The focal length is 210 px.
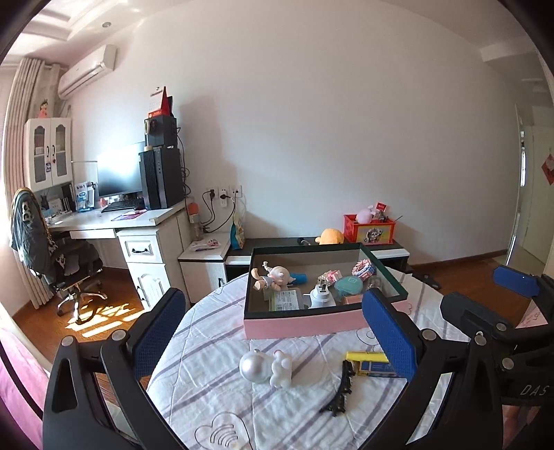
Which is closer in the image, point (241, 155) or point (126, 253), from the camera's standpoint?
point (126, 253)

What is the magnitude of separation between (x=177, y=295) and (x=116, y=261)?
7.383ft

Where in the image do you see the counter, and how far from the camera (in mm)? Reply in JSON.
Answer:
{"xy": [208, 381], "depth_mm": 227}

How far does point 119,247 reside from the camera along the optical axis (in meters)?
1.67

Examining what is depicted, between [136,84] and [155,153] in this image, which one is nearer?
[155,153]

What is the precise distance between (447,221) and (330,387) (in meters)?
2.04

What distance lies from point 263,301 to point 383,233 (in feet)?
4.01

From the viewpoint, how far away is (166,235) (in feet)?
3.59

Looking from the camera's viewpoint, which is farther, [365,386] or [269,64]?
[269,64]

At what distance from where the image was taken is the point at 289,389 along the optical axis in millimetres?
218

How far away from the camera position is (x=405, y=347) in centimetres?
6.2

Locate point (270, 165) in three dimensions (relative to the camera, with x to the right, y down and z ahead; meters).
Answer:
(-0.012, -0.426, 1.415)

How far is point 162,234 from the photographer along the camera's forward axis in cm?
104.9

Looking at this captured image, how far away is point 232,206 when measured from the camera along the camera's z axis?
1.49m

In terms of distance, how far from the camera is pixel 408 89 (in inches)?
46.71

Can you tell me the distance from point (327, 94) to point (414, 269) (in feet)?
5.45

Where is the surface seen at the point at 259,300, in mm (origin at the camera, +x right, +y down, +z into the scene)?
(-23, 133, 375)

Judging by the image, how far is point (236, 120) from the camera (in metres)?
1.32
